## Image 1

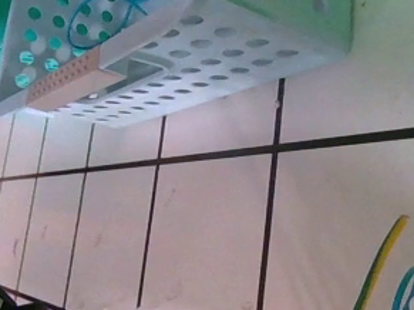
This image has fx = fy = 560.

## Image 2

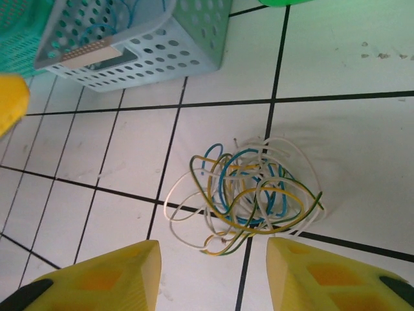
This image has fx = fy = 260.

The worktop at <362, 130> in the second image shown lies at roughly 6.7 inches from the camera.
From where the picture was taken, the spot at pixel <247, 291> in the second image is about 7.1 inches away.
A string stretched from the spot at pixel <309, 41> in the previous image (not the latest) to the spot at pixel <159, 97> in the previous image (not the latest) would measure 4.0 inches.
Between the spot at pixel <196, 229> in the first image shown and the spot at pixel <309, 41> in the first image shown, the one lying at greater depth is the spot at pixel <196, 229> in the first image shown.
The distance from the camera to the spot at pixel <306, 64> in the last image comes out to 8.0 inches.
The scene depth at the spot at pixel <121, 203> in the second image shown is 10.7 inches.
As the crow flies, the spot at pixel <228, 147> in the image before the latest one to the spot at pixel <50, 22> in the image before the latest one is 6.1 inches.
